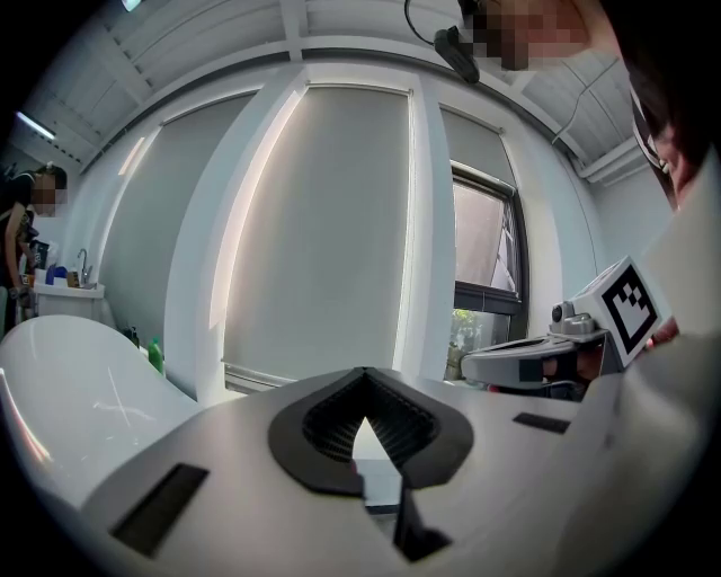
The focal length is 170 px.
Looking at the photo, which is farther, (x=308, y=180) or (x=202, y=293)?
(x=308, y=180)

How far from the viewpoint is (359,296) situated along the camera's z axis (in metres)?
0.668

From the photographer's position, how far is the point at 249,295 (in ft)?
2.115

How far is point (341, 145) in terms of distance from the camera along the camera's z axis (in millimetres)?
738

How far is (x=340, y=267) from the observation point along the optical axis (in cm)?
67.5

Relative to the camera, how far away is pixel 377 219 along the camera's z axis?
2.308 ft

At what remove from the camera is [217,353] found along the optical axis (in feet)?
1.931

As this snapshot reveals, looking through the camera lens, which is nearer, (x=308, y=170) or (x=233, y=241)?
(x=233, y=241)

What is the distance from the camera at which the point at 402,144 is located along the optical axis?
0.759 meters

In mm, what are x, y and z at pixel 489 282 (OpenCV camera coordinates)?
(882, -27, 1005)

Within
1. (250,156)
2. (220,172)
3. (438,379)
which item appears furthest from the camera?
(250,156)

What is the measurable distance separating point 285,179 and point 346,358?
0.862m

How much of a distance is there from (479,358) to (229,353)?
871 millimetres

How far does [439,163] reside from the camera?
0.560m

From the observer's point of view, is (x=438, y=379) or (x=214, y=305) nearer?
(x=438, y=379)

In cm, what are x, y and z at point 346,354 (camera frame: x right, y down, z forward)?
(-5.7, 27.0, 64.3)

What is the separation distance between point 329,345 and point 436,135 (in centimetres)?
102.9

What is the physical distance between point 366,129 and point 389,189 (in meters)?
0.458

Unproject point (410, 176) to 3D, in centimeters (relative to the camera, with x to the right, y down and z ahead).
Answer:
(24.4, -53.9, 73.1)

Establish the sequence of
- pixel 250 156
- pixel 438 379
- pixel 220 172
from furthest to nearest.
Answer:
1. pixel 250 156
2. pixel 220 172
3. pixel 438 379

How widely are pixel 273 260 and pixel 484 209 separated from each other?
1360 millimetres

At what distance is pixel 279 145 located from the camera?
726 millimetres

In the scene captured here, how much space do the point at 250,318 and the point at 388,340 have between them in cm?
57.8
